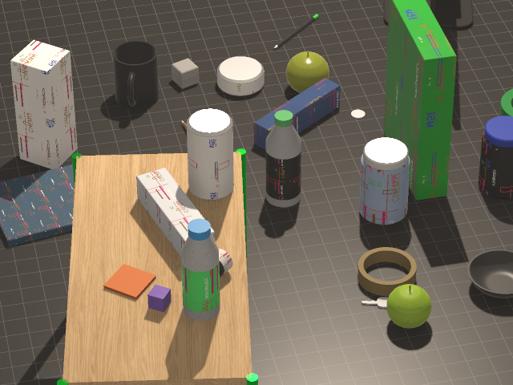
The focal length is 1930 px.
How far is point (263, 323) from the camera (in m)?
2.998
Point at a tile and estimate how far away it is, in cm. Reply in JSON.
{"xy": [130, 281], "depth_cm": 265.3}
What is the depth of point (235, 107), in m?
3.457
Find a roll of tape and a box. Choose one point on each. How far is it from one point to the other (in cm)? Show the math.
Roll of tape: pixel (385, 257), depth ≈ 310.8 cm
Box: pixel (301, 109), depth ≈ 336.9 cm
Difference in the image plane ≈ 28.1 cm
Depth difference = 336.9 − 310.8 = 26.1 cm
Straight-line distance = √(difference in the image plane² + depth difference²) = √(28.1² + 26.1²) = 38.4 cm
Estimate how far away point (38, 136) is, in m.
3.283
